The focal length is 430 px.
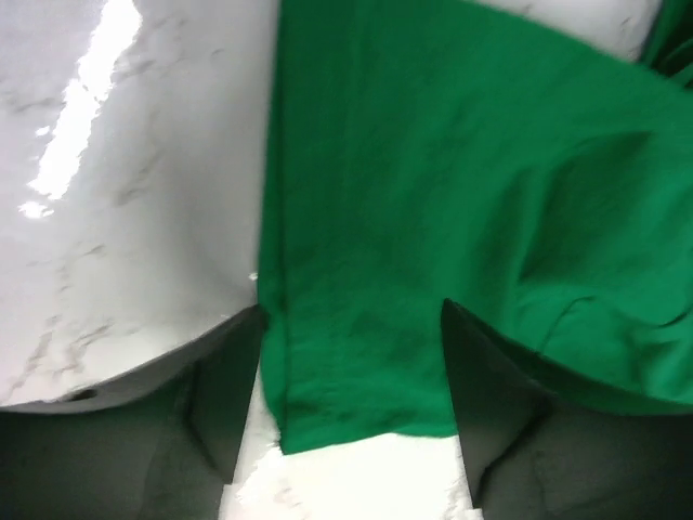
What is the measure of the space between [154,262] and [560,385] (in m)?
0.115

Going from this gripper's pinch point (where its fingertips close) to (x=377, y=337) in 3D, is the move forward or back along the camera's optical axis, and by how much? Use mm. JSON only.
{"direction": "forward", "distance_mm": 20}

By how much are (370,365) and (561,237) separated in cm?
9.0

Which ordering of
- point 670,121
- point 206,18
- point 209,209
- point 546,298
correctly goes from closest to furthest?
point 206,18, point 209,209, point 670,121, point 546,298

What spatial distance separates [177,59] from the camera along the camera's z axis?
0.107 m

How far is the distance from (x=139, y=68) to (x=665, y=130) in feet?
0.565

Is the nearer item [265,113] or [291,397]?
[265,113]

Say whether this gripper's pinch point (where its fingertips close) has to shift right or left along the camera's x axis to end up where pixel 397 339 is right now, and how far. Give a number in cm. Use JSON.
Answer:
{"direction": "right", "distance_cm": 2.0}

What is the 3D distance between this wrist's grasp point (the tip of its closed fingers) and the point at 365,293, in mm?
13

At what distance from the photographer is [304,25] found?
112mm

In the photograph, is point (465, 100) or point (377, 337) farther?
point (377, 337)

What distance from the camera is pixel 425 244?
15.6 cm

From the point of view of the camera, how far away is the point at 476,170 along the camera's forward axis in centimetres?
14.7

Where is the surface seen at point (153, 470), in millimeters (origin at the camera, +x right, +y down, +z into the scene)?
(-33, 35, 70)

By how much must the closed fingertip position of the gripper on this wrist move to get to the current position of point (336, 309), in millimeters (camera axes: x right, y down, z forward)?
(-4, -1, 8)

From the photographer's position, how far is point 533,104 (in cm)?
14.1

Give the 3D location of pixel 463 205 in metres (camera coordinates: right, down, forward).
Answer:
(0.040, -0.020, 0.153)

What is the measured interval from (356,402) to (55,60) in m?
0.153

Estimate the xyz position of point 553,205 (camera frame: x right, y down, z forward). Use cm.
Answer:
(7.6, -2.1, 16.0)

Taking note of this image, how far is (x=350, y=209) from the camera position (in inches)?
5.55

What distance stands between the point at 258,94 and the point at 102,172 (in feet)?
0.156

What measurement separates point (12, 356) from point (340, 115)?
12.7cm

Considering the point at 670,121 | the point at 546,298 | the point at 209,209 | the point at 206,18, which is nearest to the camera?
the point at 206,18

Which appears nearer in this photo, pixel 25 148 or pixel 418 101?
pixel 25 148

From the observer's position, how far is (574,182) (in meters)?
0.157

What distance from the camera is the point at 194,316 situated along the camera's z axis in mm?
144

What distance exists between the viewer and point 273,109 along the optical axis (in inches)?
4.72
